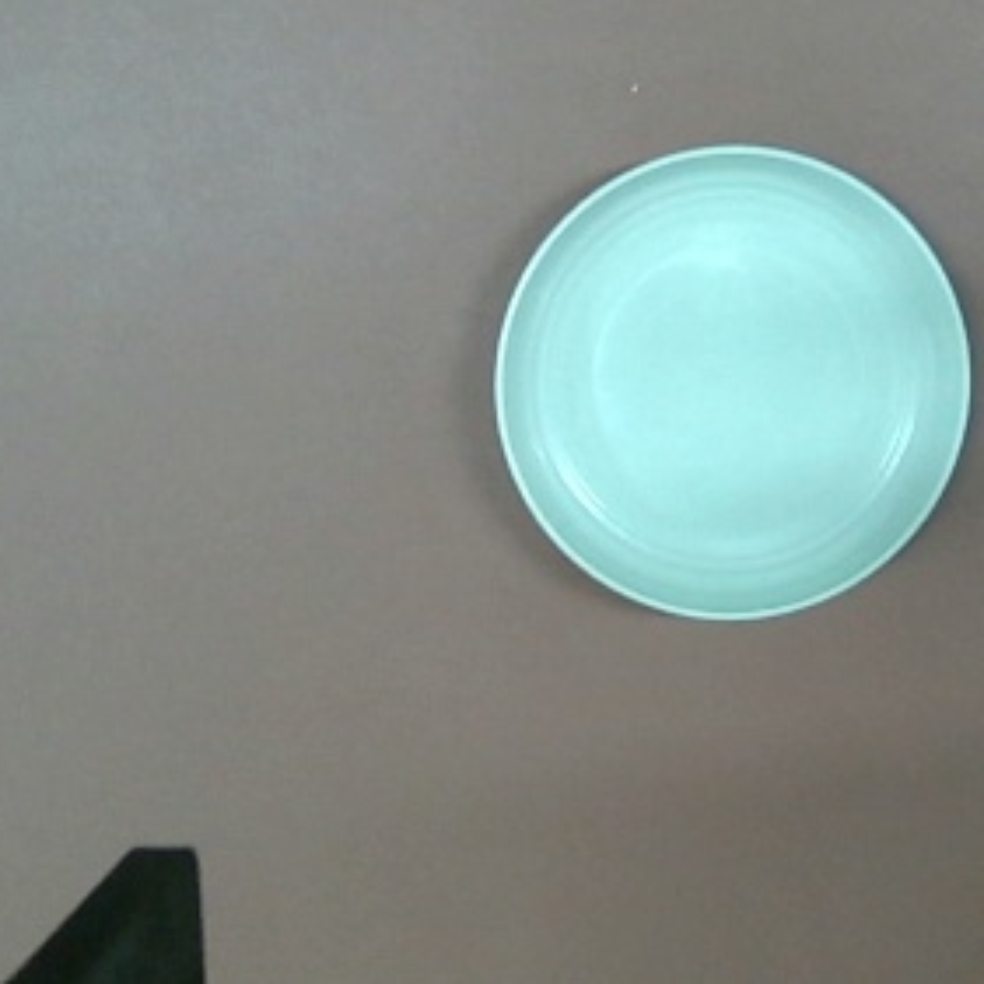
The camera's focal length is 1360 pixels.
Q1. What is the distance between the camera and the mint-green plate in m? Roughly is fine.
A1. 0.54m.

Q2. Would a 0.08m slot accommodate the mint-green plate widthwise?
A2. No.

